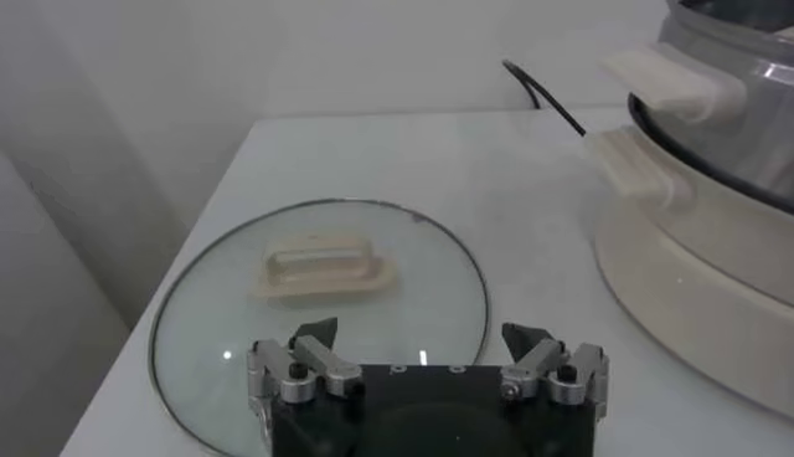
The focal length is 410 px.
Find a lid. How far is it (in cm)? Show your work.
Position in the image: (412, 318)
Opposite edges: (154, 384), (464, 246)
Size in the image = √((464 − 154)² + (384 − 246)²) = 339 px
True size ≈ 28.0 cm
Depth = focal length × true size ÷ size in the image = 410 × 28.0 ÷ 339 = 33.9 cm
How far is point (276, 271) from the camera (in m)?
0.327
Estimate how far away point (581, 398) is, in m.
0.147
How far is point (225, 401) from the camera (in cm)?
28.2
